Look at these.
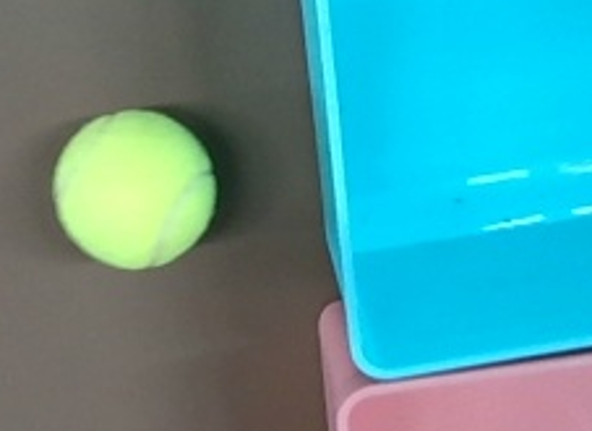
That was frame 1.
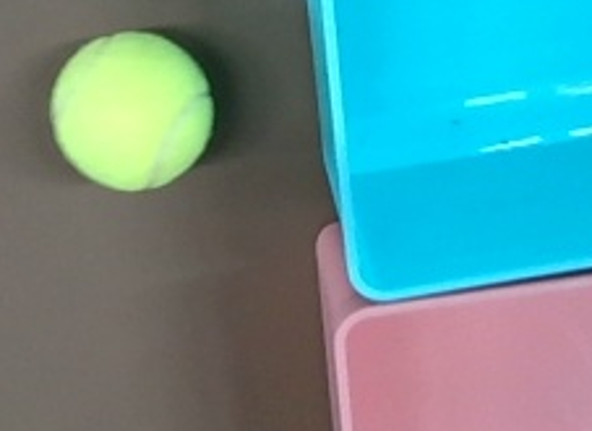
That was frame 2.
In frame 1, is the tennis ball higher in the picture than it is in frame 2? No
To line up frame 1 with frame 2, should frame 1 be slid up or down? Up
